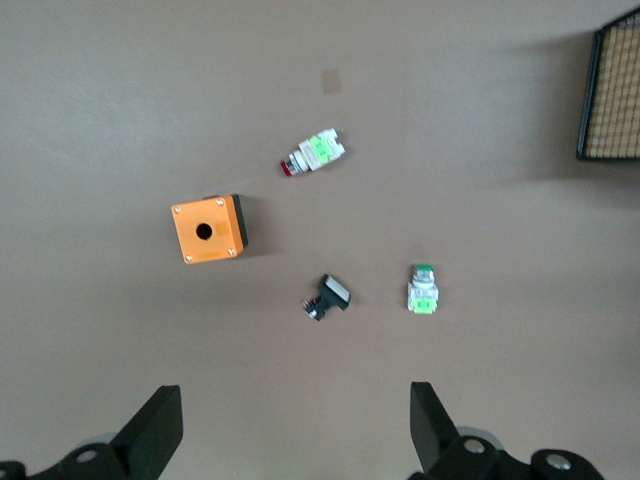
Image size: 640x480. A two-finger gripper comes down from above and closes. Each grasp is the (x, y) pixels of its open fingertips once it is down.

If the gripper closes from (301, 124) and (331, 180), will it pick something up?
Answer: Yes

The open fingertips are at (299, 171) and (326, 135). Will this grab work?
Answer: No

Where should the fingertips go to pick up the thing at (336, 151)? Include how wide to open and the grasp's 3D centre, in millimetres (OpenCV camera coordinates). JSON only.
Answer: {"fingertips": [[302, 135], [322, 174]], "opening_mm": 57, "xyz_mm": [-14, -119, 516]}

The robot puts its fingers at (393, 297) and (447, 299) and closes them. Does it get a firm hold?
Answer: Yes

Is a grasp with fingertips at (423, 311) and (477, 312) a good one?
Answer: No

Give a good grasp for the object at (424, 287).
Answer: [[400, 286], [442, 287]]

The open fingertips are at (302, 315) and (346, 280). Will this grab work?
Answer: Yes

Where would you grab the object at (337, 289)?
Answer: [[305, 279], [354, 312]]

